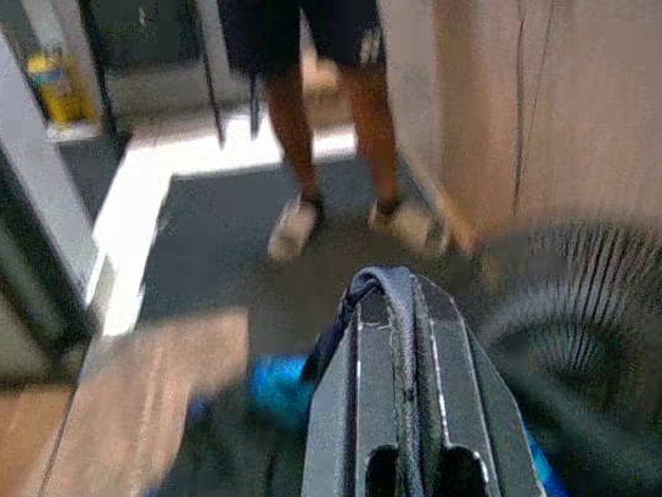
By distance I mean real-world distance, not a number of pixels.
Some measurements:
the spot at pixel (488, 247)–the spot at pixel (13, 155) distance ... 92 cm
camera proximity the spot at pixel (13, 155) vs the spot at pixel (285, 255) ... the spot at pixel (13, 155)
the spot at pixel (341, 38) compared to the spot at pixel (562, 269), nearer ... the spot at pixel (562, 269)
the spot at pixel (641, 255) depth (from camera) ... 41 cm
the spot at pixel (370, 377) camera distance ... 8 cm
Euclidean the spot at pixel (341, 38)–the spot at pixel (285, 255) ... 54 cm
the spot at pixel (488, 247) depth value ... 47 cm
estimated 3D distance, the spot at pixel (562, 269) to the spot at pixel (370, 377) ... 41 cm
